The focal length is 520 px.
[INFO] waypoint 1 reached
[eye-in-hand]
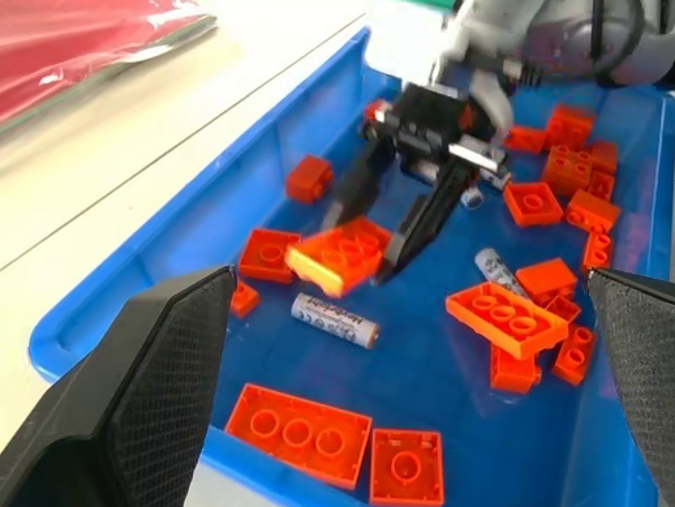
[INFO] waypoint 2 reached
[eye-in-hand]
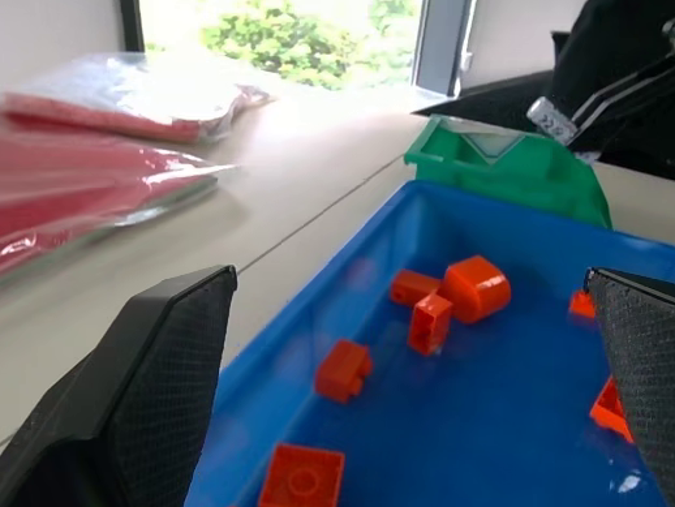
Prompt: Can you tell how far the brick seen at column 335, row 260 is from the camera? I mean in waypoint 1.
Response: approximately 0.259 m

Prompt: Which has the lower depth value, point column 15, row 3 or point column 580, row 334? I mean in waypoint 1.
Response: point column 580, row 334

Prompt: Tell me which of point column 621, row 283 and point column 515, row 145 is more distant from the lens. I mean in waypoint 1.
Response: point column 515, row 145

